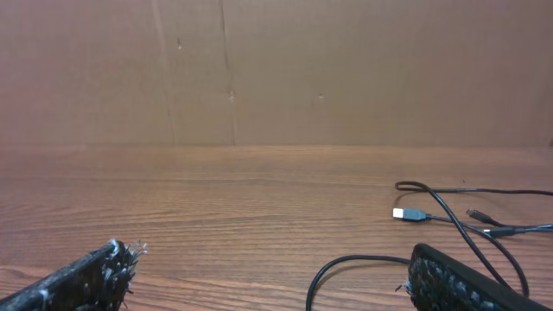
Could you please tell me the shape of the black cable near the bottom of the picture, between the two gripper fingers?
It bends in a smooth curve, like an arch.
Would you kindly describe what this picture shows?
A gripper's two dark fingers reach over a brown wood-grain surface with black cables on the right and a plain brown panel standing behind it.
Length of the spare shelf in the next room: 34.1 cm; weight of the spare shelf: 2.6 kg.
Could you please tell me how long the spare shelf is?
The spare shelf is 34.1 cm long.
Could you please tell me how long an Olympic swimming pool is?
An Olympic swimming pool is 50 metres long.
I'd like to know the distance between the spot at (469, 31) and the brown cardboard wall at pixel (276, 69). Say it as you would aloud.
fourteen inches
